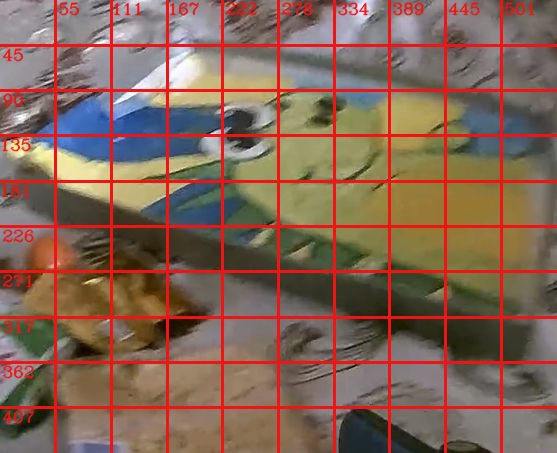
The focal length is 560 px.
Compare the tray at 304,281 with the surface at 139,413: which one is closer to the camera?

Comparing the tray at 304,281 with the surface at 139,413, the nearer to the camera is the surface at 139,413.

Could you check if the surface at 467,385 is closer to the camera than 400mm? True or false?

True

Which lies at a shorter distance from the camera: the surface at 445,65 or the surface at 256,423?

Of the surface at 445,65 and the surface at 256,423, the camera is closer to the surface at 256,423.

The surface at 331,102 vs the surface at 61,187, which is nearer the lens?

For the surface at 331,102 versus the surface at 61,187, closer to the camera is the surface at 61,187.

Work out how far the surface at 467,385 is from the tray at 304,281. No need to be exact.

The distance from the surface at 467,385 to the tray at 304,281 is 109mm.

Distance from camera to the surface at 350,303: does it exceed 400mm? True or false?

False

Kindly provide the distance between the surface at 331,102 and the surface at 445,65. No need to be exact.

The segment joining the surface at 331,102 and the surface at 445,65 has a length of 129mm.

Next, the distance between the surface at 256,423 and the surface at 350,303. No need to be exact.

The estimated distance from the surface at 350,303 to the surface at 256,423 is 111mm.

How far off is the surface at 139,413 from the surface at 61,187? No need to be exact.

In the real scene, the surface at 61,187 and the surface at 139,413 are separated by 213mm, point to point.

